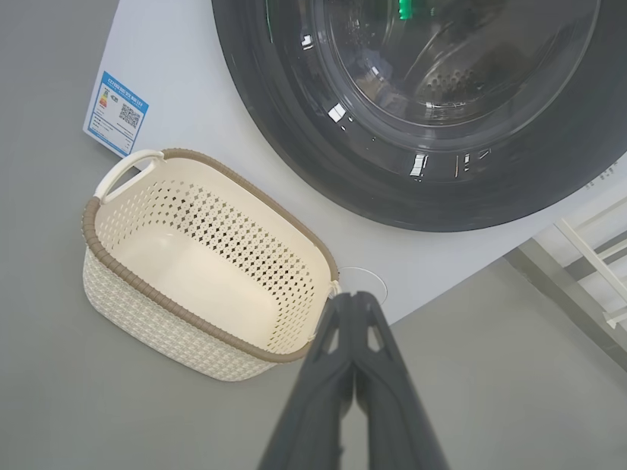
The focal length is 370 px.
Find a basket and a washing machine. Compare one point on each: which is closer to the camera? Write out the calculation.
Basket: pixel (210, 272), depth ≈ 56.2 cm
Washing machine: pixel (426, 99), depth ≈ 46.0 cm
Compare the depths: 46.0 < 56.2
Closer: washing machine
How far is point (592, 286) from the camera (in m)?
1.66
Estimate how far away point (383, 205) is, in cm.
46.9
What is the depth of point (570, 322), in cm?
154.3
